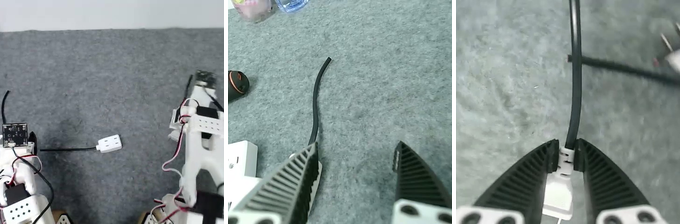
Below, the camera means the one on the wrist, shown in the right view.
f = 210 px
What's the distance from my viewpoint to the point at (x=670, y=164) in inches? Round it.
6in
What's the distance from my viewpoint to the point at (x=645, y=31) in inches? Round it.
6in
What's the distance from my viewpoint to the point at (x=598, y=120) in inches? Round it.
6in
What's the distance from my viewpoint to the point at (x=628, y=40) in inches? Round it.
6in
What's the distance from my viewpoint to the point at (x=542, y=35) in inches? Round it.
6in
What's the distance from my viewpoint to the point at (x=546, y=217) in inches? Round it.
7in
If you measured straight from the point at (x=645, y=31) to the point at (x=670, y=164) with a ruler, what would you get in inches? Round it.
4in
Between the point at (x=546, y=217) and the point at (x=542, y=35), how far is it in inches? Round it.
6in
